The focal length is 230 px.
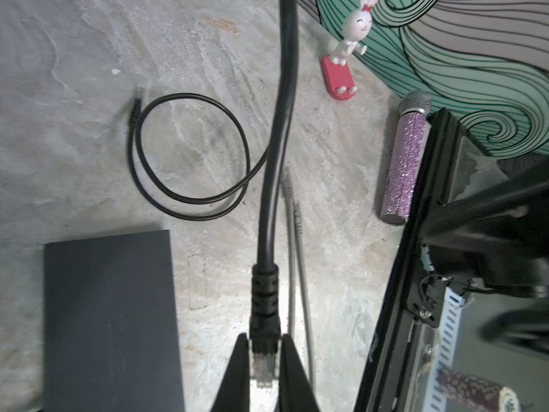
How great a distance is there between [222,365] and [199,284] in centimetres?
8.4

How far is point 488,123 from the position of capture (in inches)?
20.16

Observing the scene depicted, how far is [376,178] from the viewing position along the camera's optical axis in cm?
39.5

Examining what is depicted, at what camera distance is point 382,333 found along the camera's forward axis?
33.5 centimetres

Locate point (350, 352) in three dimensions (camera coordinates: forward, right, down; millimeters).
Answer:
(304, 98, 179)

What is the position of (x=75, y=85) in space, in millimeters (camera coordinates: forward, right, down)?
(250, -224, -127)

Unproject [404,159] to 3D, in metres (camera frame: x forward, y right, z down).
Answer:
(0.380, 0.203, -0.068)

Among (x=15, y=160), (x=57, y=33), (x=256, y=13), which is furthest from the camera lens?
(x=256, y=13)

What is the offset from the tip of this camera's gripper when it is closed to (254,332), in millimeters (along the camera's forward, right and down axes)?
(-15, 0, -13)

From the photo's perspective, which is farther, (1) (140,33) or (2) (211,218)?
(1) (140,33)

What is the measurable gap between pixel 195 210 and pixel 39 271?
0.15 metres

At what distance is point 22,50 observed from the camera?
0.24m

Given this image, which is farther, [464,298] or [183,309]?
[464,298]

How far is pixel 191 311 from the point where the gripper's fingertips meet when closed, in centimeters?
18.0

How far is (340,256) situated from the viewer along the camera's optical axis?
333 mm

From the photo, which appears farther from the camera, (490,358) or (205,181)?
(490,358)

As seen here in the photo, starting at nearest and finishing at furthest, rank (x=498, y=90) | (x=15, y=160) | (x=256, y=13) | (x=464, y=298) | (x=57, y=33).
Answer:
(x=15, y=160), (x=57, y=33), (x=256, y=13), (x=464, y=298), (x=498, y=90)

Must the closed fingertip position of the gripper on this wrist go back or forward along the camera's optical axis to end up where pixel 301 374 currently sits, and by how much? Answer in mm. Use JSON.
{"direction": "back", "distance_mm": 22}

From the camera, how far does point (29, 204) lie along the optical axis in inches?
8.23

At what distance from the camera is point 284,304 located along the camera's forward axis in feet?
0.94

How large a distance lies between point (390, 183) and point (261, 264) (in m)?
0.36

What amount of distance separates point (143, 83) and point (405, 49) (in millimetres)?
482

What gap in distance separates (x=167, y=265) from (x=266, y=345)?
17.8 cm

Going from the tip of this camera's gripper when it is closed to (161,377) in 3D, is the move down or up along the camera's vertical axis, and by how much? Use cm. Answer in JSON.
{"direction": "down", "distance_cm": 9.1}

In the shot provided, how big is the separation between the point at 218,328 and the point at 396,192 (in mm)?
307

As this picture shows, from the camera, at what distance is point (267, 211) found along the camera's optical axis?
0.237ft

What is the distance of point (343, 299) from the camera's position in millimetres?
319
